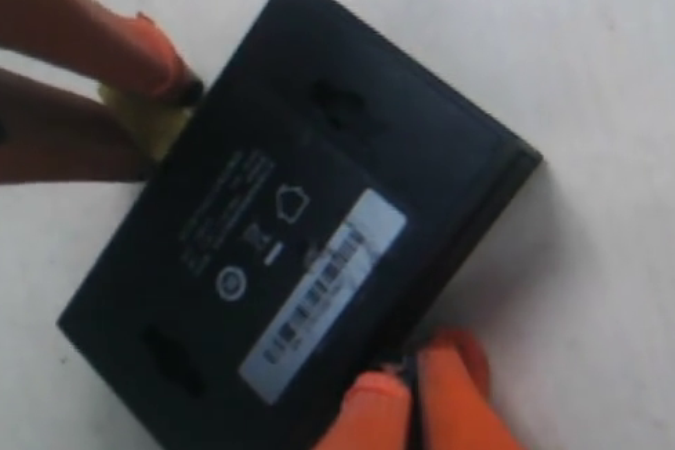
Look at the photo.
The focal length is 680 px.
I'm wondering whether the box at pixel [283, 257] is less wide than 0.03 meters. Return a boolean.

False

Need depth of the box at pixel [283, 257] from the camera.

I'd estimate 11.5 centimeters.

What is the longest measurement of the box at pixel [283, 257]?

Best guess, 8.0 centimeters.

